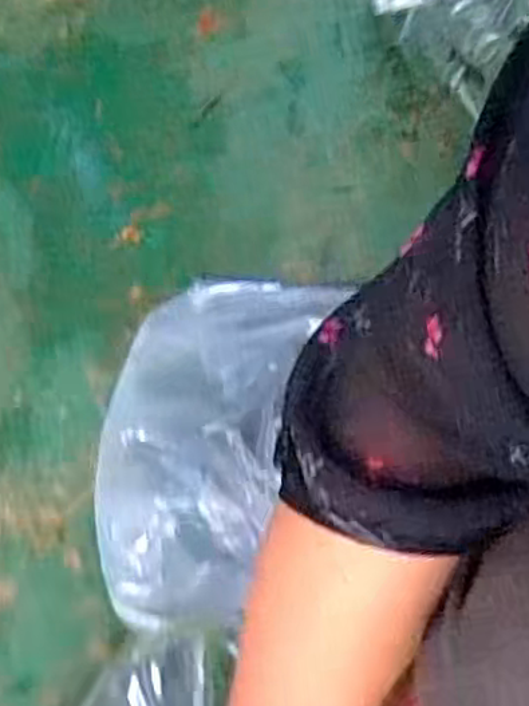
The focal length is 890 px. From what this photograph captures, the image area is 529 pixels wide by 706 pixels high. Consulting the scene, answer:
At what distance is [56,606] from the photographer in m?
0.743

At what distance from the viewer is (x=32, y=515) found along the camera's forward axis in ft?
2.528

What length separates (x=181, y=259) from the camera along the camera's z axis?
87.0cm

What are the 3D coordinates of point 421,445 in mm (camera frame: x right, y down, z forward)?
(56, 33, 316)

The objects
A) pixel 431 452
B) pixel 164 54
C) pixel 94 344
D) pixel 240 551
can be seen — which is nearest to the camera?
pixel 431 452

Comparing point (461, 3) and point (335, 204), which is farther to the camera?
point (335, 204)

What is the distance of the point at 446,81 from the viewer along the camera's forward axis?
852 millimetres

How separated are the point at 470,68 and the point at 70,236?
407 mm

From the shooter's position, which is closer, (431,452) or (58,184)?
(431,452)

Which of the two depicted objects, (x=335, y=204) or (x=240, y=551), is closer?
(x=240, y=551)

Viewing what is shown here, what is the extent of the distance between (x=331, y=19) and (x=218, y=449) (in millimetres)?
525

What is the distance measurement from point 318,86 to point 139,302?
0.300 m

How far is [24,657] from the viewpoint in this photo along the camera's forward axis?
729 mm

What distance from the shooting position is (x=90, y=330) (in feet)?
2.766

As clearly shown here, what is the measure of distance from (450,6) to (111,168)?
1.173ft

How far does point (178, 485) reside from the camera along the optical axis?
0.654m

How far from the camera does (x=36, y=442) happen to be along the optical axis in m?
0.786

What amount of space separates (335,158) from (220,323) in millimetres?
246

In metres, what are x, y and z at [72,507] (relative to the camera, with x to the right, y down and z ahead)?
(-0.160, 0.129, 0.769)

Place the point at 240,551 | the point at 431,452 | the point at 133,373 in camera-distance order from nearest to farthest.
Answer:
the point at 431,452, the point at 240,551, the point at 133,373

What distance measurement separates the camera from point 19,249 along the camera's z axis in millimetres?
846

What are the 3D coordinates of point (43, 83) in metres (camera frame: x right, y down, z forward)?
(-0.235, -0.287, 0.960)

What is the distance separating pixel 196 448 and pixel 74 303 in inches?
10.07
